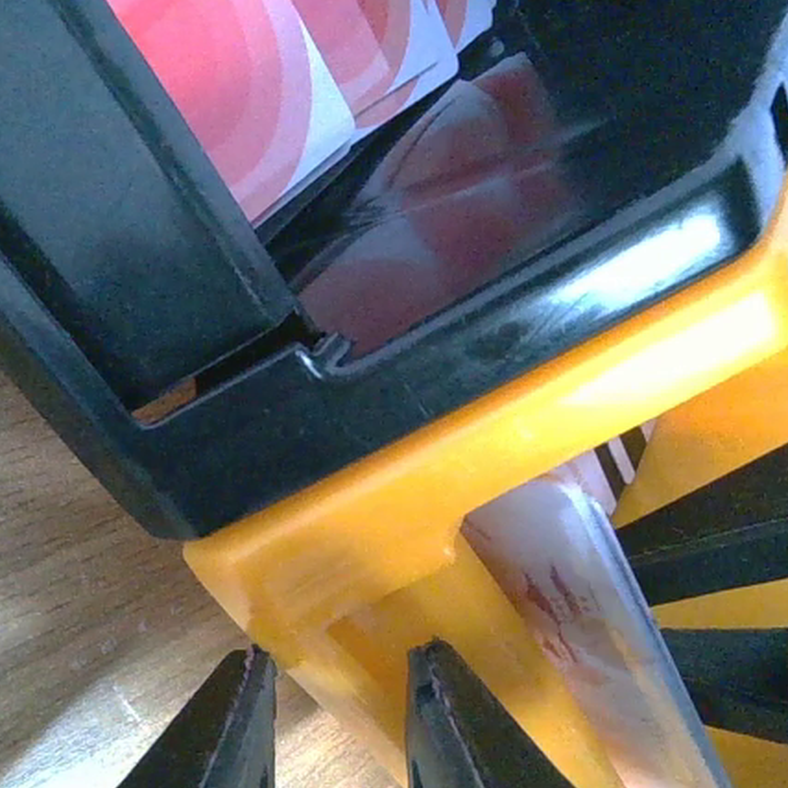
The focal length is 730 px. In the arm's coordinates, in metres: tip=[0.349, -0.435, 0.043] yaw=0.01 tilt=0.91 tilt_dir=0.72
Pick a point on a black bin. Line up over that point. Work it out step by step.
Black bin: pixel (24, 224)
Spot straight below the gripper: (338, 693)
Gap right in the image ≈ -0.046 m
Gap up in the image ≈ 0.049 m
Image right, in the arm's axes = (cos(yaw), sin(yaw)) = (cos(0.01), sin(0.01)) = (1.000, 0.010)
Image up, in the arm's axes = (-sin(yaw), cos(yaw)) = (-0.010, 1.000)
Move = gap right × image right + gap up × image up = -0.046 × (1.000, 0.010) + 0.049 × (-0.010, 1.000) = (-0.046, 0.049) m
Goal = tip + move = (0.349, -0.435) + (-0.046, 0.049) = (0.303, -0.386) m
Distance to move = √((-0.046)² + 0.049²) = 0.067 m
Lined up before the move (within 0.02 m)? 0.067 ≥ 0.02, so no
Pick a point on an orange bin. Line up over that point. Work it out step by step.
Orange bin: pixel (523, 443)
Spot straight below the gripper: (338, 693)
Gap right in the image ≈ -0.006 m (measured in the arm's xy plane; from this camera angle, the point appears right of the landing spot)
Gap up in the image ≈ 0.031 m
Image right, in the arm's axes = (cos(yaw), sin(yaw)) = (cos(0.01), sin(0.01)) = (1.000, 0.010)
Image up, in the arm's axes = (-sin(yaw), cos(yaw)) = (-0.010, 1.000)
Move = gap right × image right + gap up × image up = -0.006 × (1.000, 0.010) + 0.031 × (-0.010, 1.000) = (-0.006, 0.031) m
Goal = tip + move = (0.349, -0.435) + (-0.006, 0.031) = (0.343, -0.404) m
Distance to move = √((-0.006)² + 0.031²) = 0.032 m
Lined up before the move (within 0.02 m)? 0.032 ≥ 0.02, so no
